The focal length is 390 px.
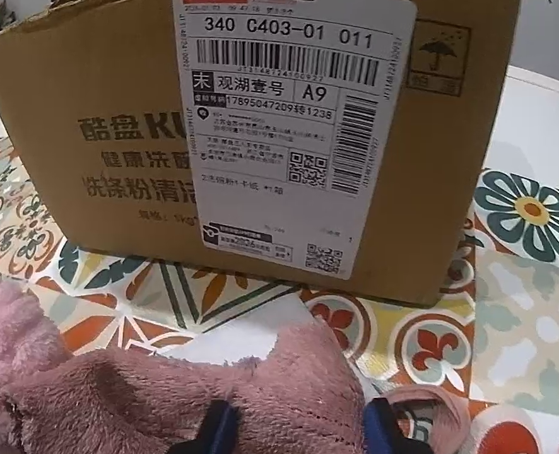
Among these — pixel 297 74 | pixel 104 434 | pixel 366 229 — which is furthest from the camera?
pixel 366 229

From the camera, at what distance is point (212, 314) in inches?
7.48

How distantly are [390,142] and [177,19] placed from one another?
0.264 ft

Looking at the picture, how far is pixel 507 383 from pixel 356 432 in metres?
0.093

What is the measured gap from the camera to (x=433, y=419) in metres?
0.138

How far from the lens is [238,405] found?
0.365ft

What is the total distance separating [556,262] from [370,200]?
5.84 inches

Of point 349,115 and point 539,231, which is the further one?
point 539,231

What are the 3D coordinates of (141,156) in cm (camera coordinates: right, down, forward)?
(-5.9, -3.2, 15.9)

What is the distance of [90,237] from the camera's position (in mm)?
217

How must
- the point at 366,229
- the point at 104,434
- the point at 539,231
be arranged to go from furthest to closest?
the point at 539,231 → the point at 366,229 → the point at 104,434

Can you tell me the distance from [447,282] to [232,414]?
138 millimetres

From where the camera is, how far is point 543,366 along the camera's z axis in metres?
0.150

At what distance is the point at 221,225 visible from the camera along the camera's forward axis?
0.176m

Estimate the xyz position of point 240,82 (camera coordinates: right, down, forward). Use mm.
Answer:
(-13, -49, 123)

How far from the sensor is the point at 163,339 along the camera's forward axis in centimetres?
18.2

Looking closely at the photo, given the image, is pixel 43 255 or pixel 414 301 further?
pixel 43 255

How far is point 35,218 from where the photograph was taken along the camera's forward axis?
0.274 meters

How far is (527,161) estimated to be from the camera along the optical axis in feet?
0.899

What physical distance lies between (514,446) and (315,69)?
16.7 centimetres

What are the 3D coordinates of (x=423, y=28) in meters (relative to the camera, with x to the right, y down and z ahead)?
(0.038, -0.058, 0.094)

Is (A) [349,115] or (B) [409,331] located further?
(B) [409,331]

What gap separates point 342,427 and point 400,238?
78mm
